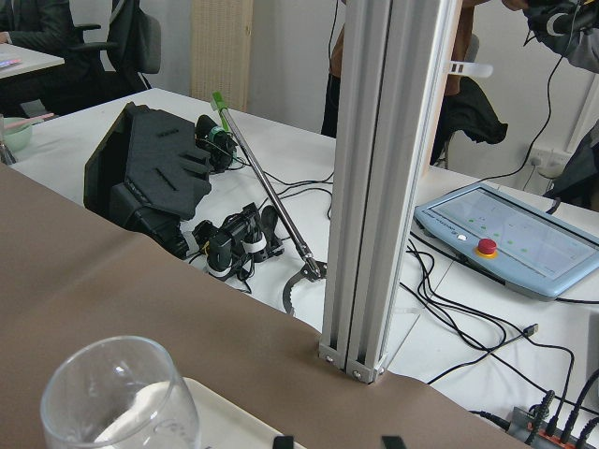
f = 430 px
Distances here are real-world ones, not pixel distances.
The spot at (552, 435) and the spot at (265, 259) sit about 44.3 cm from each other.
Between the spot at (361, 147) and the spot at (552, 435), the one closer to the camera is the spot at (361, 147).
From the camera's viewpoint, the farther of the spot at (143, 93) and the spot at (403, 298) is the spot at (143, 93).
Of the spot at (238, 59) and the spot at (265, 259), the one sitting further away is the spot at (238, 59).
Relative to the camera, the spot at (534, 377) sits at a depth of 58.4 cm.
